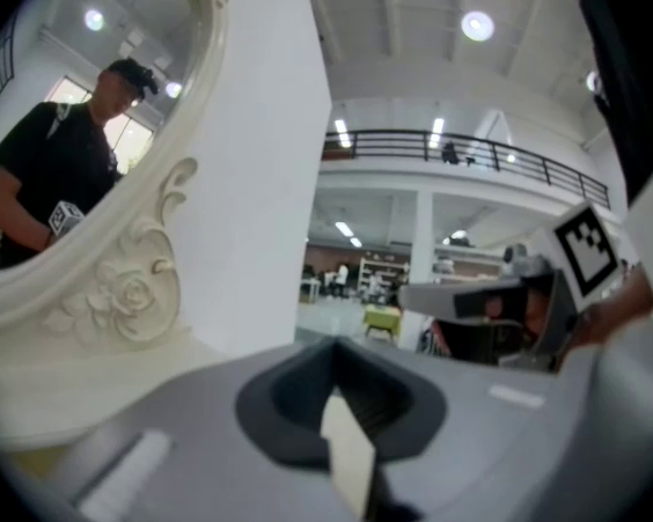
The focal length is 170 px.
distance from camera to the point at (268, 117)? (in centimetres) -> Close to 40.3 cm.
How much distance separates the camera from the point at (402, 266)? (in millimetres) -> Somewhere near 5783 mm.
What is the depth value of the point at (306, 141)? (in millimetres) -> The camera is 646 mm from the point at (306, 141).
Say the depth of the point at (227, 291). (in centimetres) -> 39.4 cm, roughly.
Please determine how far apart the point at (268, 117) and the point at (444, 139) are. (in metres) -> Somewhere around 3.996 m.
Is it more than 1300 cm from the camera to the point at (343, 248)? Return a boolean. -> false
